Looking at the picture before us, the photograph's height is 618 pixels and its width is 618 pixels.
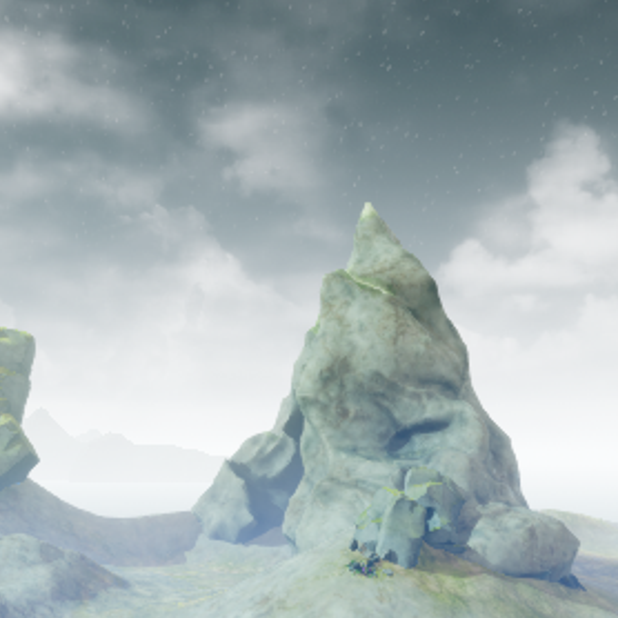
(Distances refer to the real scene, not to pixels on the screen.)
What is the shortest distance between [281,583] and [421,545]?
854 cm

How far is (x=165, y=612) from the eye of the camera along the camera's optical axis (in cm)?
4212

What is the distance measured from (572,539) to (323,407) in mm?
19289

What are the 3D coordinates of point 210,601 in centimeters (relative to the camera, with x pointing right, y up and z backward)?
(-624, -1842, -4179)

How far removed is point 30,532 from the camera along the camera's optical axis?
59.3 metres

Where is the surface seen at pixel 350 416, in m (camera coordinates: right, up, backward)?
(2.95, -8.35, -53.15)

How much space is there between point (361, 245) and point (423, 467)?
20.4m

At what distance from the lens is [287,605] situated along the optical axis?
1464 inches

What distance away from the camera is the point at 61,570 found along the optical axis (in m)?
45.1

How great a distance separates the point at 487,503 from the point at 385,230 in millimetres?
24503

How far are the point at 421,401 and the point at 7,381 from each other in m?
41.0

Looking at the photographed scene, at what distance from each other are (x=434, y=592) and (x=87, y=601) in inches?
900

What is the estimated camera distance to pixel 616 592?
4892 cm

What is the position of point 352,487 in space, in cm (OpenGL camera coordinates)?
(289, -1239, -4758)

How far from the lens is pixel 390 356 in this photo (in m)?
54.0

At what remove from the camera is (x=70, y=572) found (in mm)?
45567

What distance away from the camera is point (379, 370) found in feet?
176

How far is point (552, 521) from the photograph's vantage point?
46397mm
